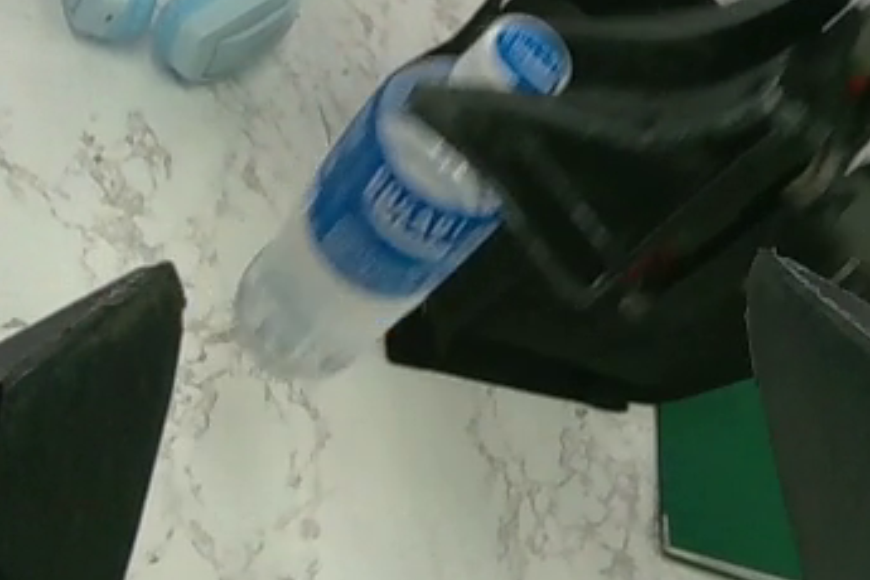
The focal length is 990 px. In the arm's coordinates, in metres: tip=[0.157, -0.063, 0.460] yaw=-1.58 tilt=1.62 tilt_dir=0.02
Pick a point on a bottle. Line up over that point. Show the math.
Bottle: pixel (397, 208)
Going straight down, the gripper lands: below the picture
Error right in the picture ≈ 0.041 m
Error up in the picture ≈ 0.120 m
Picture right, in the arm's axes = (cos(yaw), sin(yaw)) = (cos(-1.58), sin(-1.58)) = (-0.009, -1.000)
Picture up, in the arm's axes = (-sin(yaw), cos(yaw)) = (1.000, -0.009)
Move = error right * picture right + error up * picture up = 0.041 * (-0.009, -1.000) + 0.120 * (1.000, -0.009) = (0.120, -0.042) m
Target = tip + move = (0.157, -0.063) + (0.120, -0.042) = (0.277, -0.105) m
Distance to move = sqrt(0.120^2 + (-0.042)^2) = 0.127 m
Lined up already (within 0.02 m)? 0.127 >= 0.02, so no
